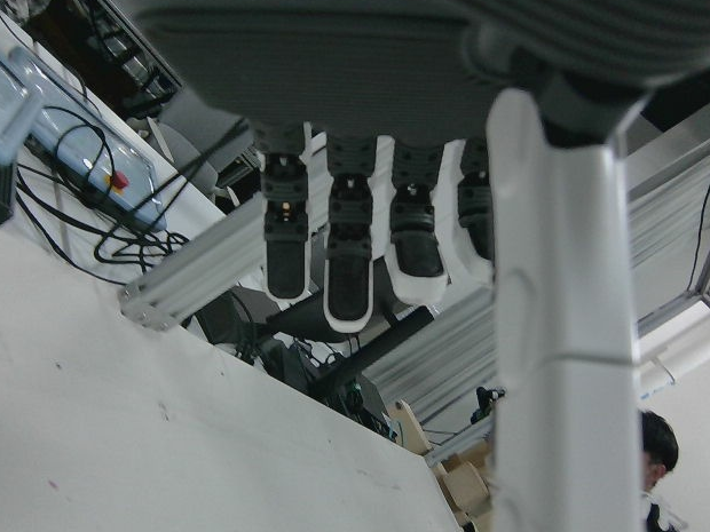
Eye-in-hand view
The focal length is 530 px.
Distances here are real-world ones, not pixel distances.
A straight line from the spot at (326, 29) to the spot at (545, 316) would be 52 mm long.
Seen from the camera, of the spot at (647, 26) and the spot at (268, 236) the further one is the spot at (268, 236).
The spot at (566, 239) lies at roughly 73 mm from the camera.
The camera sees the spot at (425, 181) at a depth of 201 mm.
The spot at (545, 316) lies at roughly 72 mm from the camera.
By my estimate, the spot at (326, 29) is 78 mm from the camera.
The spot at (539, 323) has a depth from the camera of 72 mm.
